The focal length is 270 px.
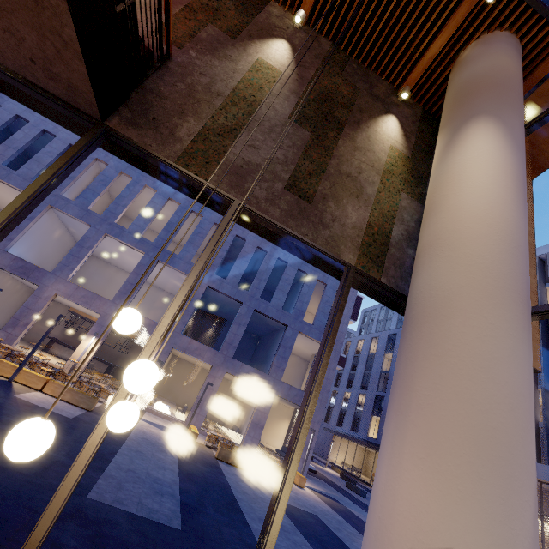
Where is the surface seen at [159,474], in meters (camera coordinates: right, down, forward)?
(-3.37, 5.84, 8.01)

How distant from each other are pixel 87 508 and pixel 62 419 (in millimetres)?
5414

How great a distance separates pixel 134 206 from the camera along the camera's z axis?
83.9 ft

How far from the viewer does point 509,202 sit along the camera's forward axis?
10.8 feet

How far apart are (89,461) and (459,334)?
3650 mm

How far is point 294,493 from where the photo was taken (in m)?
12.9

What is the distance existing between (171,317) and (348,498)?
21355mm

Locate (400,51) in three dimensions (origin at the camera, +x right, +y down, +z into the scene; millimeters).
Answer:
(2650, -4695, 5789)

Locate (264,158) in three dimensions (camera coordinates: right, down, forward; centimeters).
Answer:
(-16, -183, 432)

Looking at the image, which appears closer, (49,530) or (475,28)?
(49,530)

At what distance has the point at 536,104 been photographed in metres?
5.96

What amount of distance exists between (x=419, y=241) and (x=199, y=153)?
11.0 feet

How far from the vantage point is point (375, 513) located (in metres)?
2.36

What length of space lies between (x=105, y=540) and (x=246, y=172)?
623 cm

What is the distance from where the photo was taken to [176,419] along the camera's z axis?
17.6 m

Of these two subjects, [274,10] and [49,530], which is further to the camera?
[274,10]

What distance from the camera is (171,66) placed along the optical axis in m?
4.30

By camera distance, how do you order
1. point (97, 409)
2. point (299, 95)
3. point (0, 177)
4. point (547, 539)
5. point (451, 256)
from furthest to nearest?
point (547, 539) > point (0, 177) > point (97, 409) > point (299, 95) > point (451, 256)

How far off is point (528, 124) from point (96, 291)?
29517mm

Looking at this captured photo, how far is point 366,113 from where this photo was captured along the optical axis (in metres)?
5.57

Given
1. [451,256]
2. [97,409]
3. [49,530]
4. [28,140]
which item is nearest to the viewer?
[49,530]

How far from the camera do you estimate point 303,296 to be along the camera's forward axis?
23031mm
